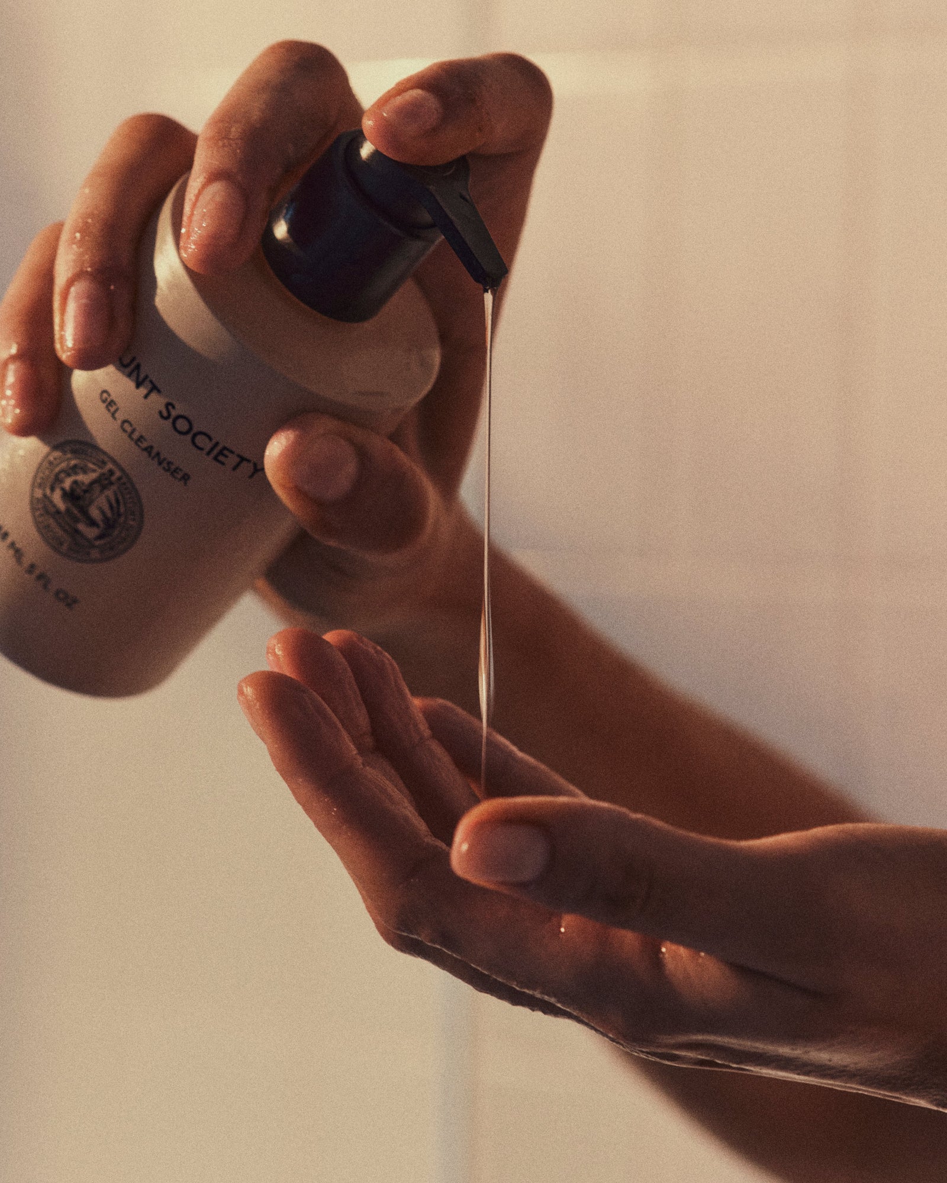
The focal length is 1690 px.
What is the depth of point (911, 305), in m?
0.344
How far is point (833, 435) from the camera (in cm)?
35.2
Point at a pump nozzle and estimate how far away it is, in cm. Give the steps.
Position in the image: (371, 228)
Opposite edges: (263, 245), (476, 212)
Span in the image = √((476 − 263)² + (245 − 212)²) = 216 px
True span ≈ 3.5 cm
Depth = focal length × true span ÷ span in the image = 1690 × 3.5 ÷ 216 = 27.4 cm
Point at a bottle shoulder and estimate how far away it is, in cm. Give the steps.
Position in the image: (296, 330)
Opposite edges: (154, 268), (431, 384)
Span in the image = √((431 − 154)² + (384 − 268)²) = 300 px
True span ≈ 4.9 cm
Depth = focal length × true span ÷ span in the image = 1690 × 4.9 ÷ 300 = 27.6 cm
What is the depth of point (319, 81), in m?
0.310
